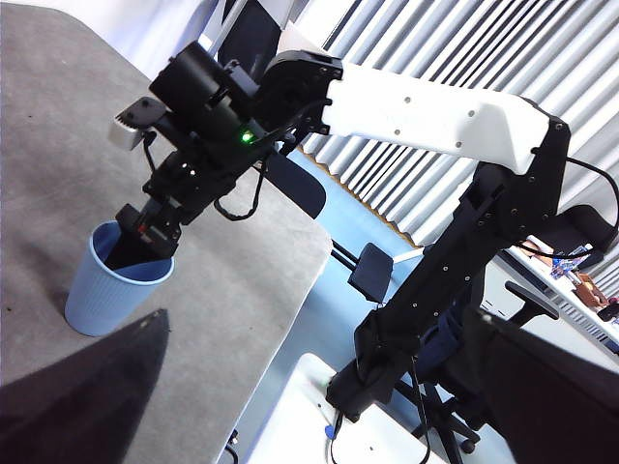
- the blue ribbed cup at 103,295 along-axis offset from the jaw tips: 25.6 centimetres
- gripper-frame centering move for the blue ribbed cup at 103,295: left 20.2 centimetres, down 13.0 centimetres
